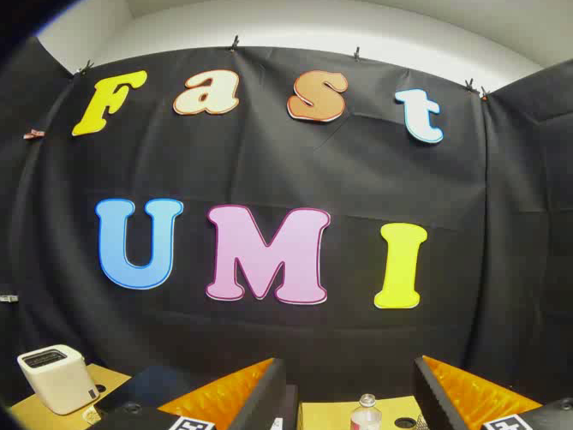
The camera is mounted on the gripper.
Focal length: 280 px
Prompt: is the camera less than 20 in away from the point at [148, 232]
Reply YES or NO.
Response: NO

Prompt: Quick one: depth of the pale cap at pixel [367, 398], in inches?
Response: ~13.9 in

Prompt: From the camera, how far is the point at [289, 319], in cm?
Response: ~75.7 cm

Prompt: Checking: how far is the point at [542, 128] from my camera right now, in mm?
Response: ~618 mm

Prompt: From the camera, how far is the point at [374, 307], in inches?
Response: ~30.0 in

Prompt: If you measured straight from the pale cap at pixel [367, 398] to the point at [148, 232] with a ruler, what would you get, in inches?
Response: ~30.7 in

